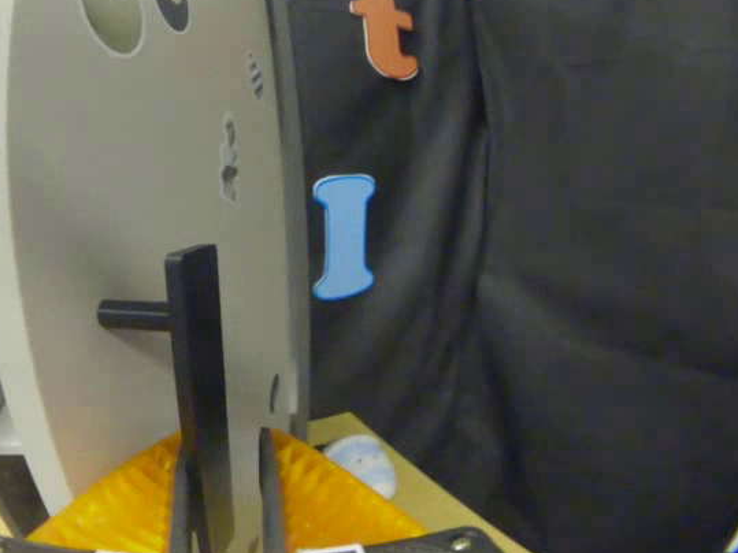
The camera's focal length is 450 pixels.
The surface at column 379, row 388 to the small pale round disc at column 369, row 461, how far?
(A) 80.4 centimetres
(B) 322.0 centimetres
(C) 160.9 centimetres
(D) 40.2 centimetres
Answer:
D
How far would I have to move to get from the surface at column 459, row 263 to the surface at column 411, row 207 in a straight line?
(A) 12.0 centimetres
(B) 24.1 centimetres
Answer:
B
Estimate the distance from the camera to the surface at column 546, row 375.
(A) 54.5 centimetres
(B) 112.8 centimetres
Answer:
B
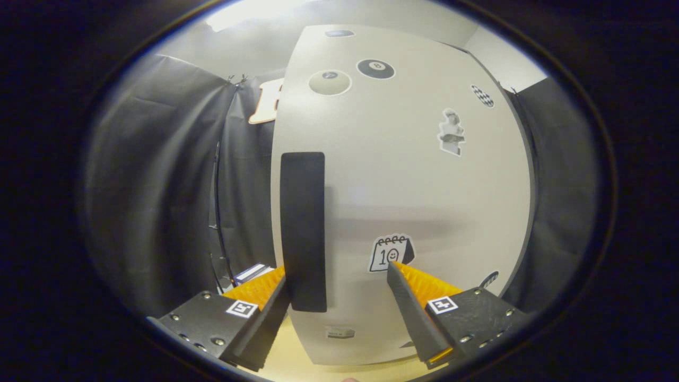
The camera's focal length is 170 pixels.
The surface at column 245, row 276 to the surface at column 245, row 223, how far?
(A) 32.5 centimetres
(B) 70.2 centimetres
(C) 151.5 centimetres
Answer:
A
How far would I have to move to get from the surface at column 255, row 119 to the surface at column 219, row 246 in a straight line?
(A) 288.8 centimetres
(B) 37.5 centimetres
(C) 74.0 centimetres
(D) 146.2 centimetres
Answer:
C
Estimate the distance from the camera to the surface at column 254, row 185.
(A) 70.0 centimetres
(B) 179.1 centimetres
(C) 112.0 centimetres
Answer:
A
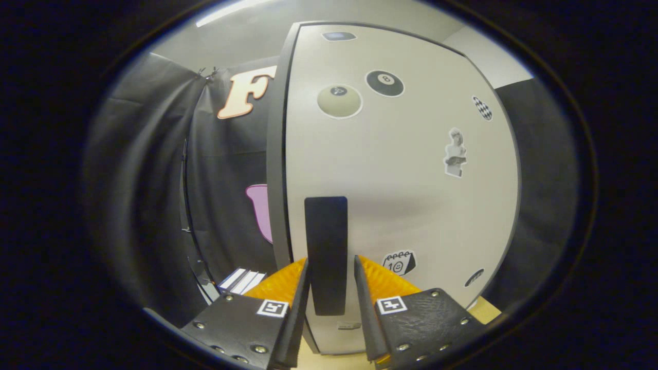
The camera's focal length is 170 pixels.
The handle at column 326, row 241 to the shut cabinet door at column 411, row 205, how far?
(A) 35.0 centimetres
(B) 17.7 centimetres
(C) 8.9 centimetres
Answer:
C
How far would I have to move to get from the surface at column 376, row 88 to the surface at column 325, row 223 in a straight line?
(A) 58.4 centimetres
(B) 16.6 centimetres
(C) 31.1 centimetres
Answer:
B
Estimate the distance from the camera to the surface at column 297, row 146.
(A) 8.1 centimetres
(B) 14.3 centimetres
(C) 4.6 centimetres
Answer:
B
